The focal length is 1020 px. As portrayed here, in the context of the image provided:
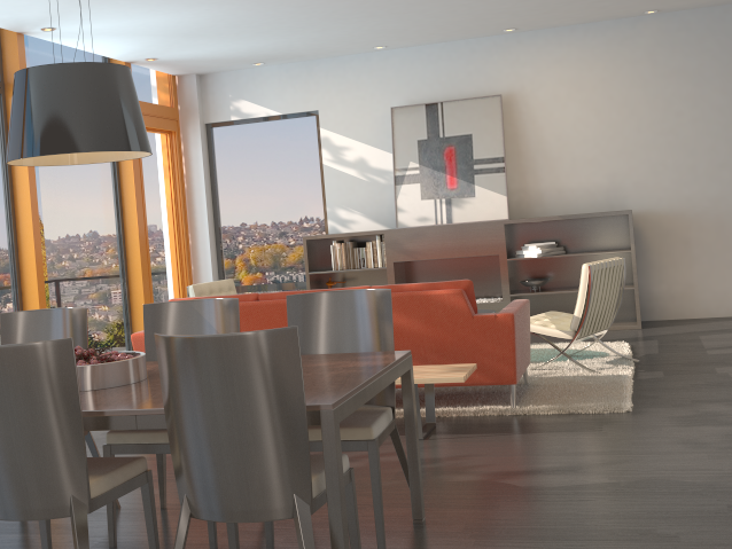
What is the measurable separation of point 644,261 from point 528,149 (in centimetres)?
167

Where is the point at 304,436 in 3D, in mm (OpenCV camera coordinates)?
(-186, 486, 3085)

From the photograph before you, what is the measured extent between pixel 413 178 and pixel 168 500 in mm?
6565

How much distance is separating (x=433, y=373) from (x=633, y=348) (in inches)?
134

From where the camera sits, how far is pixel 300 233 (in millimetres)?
11685

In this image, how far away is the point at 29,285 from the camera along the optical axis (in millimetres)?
8688

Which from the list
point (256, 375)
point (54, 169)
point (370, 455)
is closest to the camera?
point (256, 375)

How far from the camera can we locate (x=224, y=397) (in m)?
3.01

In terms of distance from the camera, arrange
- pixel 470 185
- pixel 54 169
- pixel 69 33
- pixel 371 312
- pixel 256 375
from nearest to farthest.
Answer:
pixel 256 375 < pixel 371 312 < pixel 69 33 < pixel 54 169 < pixel 470 185

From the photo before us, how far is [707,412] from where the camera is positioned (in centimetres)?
604

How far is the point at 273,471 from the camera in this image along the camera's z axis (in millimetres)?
3063

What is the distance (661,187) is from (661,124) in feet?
2.13

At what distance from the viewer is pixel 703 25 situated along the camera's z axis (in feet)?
34.1

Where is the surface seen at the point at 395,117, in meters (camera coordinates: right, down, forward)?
(0.32, -1.72, 11.08)

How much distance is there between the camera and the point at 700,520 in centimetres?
405

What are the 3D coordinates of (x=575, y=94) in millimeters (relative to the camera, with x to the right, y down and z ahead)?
(2199, -1897, 10747)

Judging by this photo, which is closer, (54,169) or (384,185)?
(54,169)

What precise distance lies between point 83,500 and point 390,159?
327 inches

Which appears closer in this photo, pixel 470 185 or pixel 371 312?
pixel 371 312

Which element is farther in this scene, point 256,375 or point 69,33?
point 69,33

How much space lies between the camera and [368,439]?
3.94m

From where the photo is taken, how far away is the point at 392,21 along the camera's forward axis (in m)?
9.60

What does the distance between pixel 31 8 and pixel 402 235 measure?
4461mm
